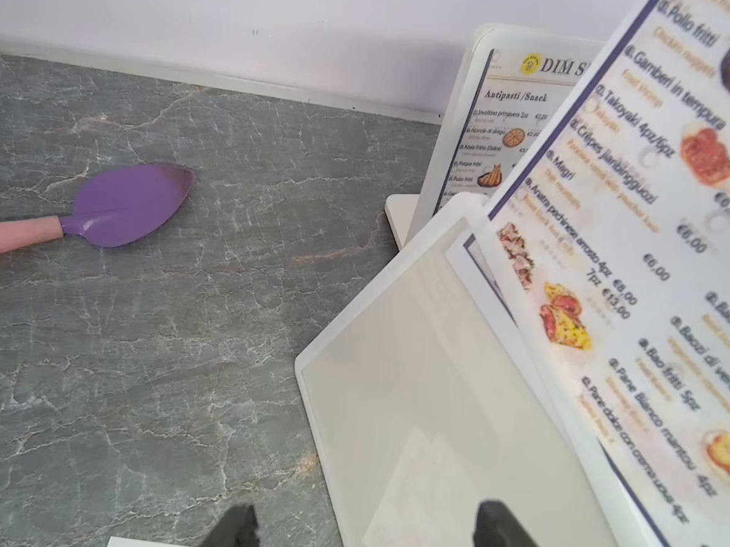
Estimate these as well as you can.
Under the convention that brightness falls off with distance from the lens in a depth image, which object shows up more brightly, the purple trowel or the DIM SUM page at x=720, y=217?
A: the purple trowel
B: the DIM SUM page
B
Quick one: tapping the DIM SUM page to move it farther from the purple trowel. left or right side, as seen in the image?
A: left
B: right
A
In a left-right mirrored copy of this photo, which side shows the DIM SUM page, right or left?
A: right
B: left
B
If the goal is to get the purple trowel nearer the photo's vertical midline, should I tap its left or right side?
A: right
B: left
B
